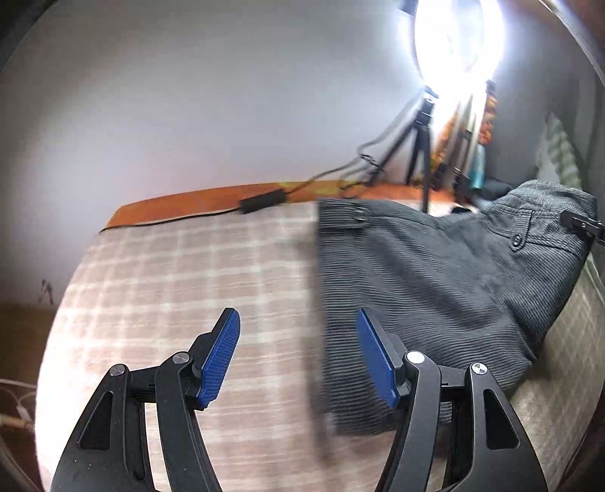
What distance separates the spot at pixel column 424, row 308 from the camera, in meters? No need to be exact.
Looks like 0.18 meters.

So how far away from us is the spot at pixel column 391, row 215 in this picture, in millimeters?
Approximately 257 millimeters.

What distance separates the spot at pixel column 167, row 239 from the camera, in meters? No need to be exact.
The depth is 0.26 meters.

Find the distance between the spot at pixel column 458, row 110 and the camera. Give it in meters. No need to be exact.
Roughly 0.33 meters from the viewpoint.

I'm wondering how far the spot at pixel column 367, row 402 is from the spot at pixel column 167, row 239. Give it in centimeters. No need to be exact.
About 28 centimeters apart.

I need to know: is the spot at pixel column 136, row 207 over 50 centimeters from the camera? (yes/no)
No.

